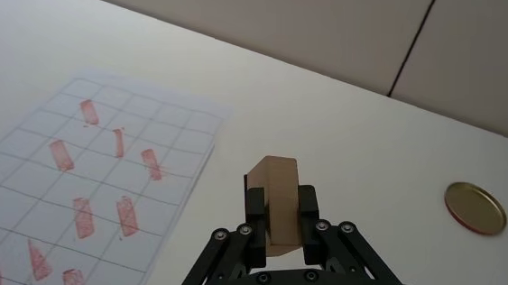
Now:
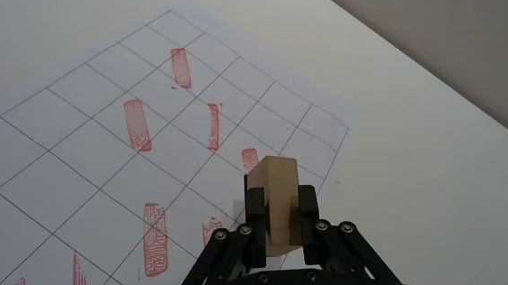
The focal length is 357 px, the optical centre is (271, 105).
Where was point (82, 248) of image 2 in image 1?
[33, 234]
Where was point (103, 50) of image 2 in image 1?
[29, 116]
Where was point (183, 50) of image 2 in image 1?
[90, 101]
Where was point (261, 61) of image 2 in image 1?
[151, 93]
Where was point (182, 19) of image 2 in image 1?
[86, 81]
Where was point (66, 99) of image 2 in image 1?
[7, 153]
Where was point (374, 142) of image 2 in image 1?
[244, 123]
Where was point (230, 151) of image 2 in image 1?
[133, 154]
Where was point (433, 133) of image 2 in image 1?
[294, 105]
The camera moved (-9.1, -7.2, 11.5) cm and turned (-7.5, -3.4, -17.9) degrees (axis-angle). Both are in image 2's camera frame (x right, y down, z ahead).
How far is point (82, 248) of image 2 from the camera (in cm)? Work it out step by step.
In image 1: (33, 234)
Lens distortion: small
Without the rotation = (33, 234) rotated by (7.5, 3.4, 17.9) degrees = (48, 110)
Shift in y = 110 - 248 = -138 px
Pixels from centre = 110 - 105 = 5 px
Depth = (focal length * move down - pixels from centre * move ahead) / shift = (357 * (-7.2) - 5 * 11.5) / (-138) = (-2570.4 - 57.5) / (-138) = -2627.9 / (-138) = 19.0 cm
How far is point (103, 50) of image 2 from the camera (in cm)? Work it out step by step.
In image 1: (29, 116)
Lens distortion: small
Without the rotation = (29, 116) rotated by (7.5, 3.4, 17.9) degrees = (70, 0)
Shift in y = 0 - 50 = -50 px
Pixels from centre = 0 - 105 = -105 px
Depth = (focal length * move down - pixels from centre * move ahead) / shift = (357 * (-7.2) - (-105) * 11.5) / (-50) = (-2570.4 - (-1207.5)) / (-50) = -1362.9 / (-50) = 27.3 cm
